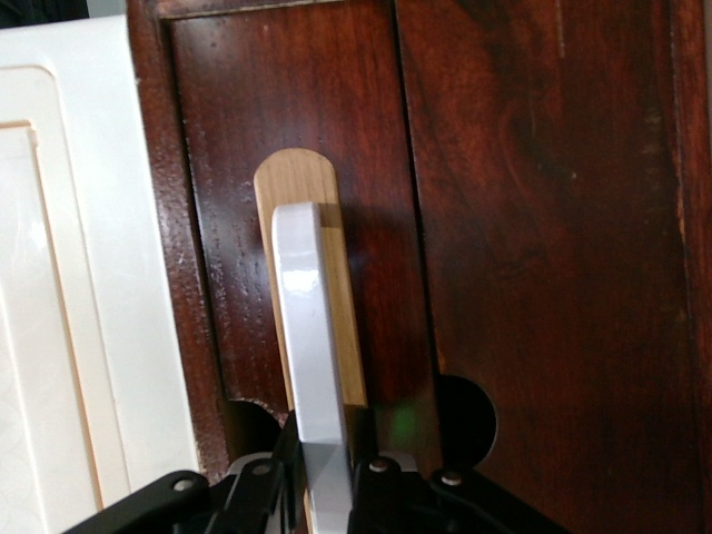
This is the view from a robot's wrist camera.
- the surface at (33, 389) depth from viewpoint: 16.4cm
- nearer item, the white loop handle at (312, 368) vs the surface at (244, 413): The white loop handle at (312, 368)
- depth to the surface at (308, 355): 13.0cm
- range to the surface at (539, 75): 15.4cm
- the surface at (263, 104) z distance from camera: 15.3cm
